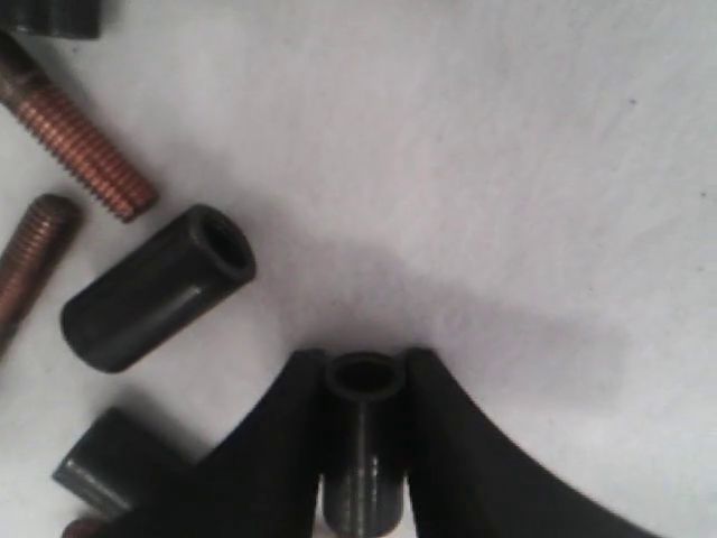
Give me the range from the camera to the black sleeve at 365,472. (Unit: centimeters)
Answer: 10.2 cm
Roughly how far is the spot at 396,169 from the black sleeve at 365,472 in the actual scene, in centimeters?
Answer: 5.7 cm
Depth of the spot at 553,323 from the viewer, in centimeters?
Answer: 11.1 cm
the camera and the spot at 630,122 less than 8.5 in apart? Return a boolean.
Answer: true
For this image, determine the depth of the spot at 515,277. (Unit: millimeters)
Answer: 110 mm
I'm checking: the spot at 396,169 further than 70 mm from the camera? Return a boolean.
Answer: true
